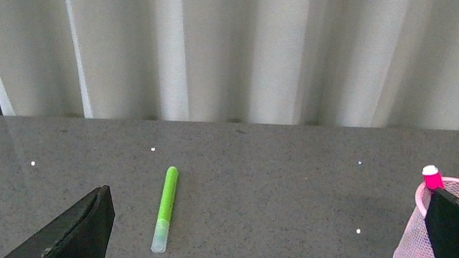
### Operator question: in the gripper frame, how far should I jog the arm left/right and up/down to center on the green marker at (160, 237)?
Left by 88 millimetres, then down by 264 millimetres.

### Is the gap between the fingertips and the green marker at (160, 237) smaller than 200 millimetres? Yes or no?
No.

